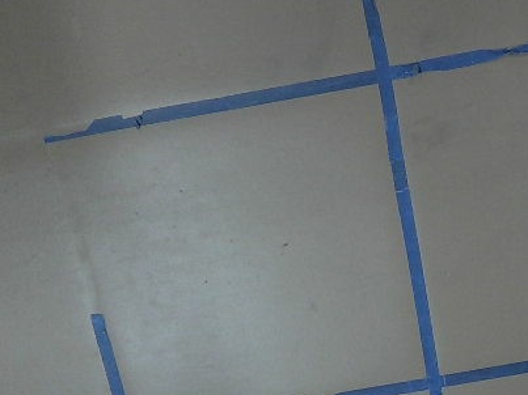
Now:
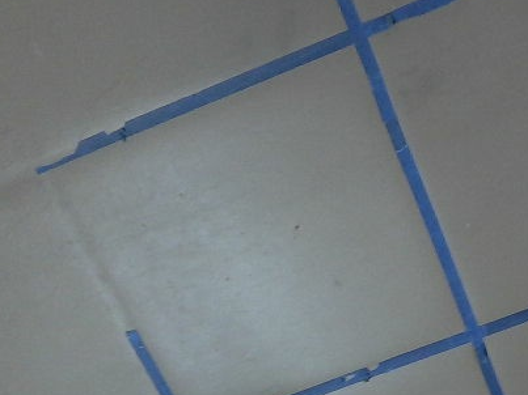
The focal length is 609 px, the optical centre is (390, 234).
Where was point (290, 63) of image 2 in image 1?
[313, 89]
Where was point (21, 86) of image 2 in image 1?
[50, 55]
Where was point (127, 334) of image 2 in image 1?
[92, 317]
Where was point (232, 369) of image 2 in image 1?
[189, 372]
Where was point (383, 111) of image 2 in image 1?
[391, 152]
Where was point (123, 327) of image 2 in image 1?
[90, 309]
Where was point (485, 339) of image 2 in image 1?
[443, 389]
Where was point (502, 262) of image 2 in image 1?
[474, 317]
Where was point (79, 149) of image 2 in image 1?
[91, 127]
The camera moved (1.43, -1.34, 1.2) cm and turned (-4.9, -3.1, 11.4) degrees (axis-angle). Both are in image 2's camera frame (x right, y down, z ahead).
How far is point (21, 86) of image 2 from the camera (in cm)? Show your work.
In image 1: (50, 55)
Lens distortion: small
Corrected for the turn = (50, 55) rotated by (4.9, 3.1, -11.4) degrees = (51, 72)
Disparity in x = 51 − 21 = 30 px
Pixels from centre = 51 − 390 = -339 px
Depth = (focal length × move right − pixels from centre × move ahead) / disparity = (609 × 1.43 − (-339) × 1.2) / 30 = (870.87 − (-406.8)) / 30 = 1277.67 / 30 = 42.6 cm
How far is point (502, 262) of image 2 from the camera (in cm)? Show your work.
In image 1: (474, 317)
Lens distortion: small
Corrected for the turn = (474, 317) rotated by (4.9, 3.1, -11.4) degrees = (517, 244)
Disparity in y = 244 − 262 = -18 px
Pixels from centre = 244 − 234 = 10 px
Depth = (focal length × move down − pixels from centre × move ahead) / disparity = (609 × (-1.34) − 10 × 1.2) / (-18) = (-816.06 − 12) / (-18) = -828.06 / (-18) = 46.0 cm
